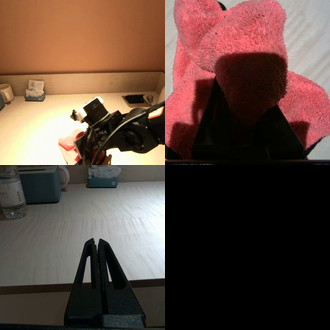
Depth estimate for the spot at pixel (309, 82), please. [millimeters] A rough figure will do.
129mm

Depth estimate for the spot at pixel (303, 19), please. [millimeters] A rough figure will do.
161mm

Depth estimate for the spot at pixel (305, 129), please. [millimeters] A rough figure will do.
118mm

